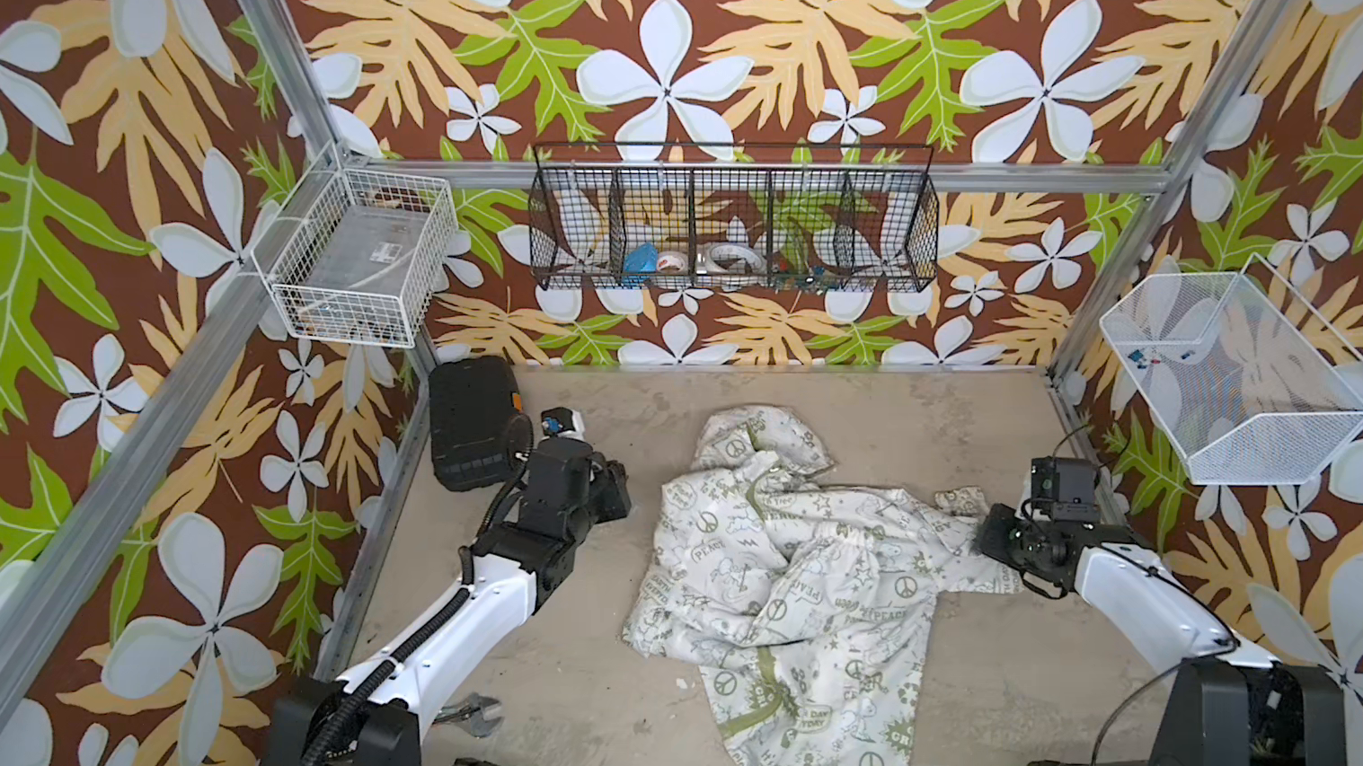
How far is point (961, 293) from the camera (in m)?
1.145
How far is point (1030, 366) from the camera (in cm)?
127.0
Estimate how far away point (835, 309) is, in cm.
117.2
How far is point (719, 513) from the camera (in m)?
0.884
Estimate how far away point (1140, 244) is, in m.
1.029
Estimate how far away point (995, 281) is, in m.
1.128
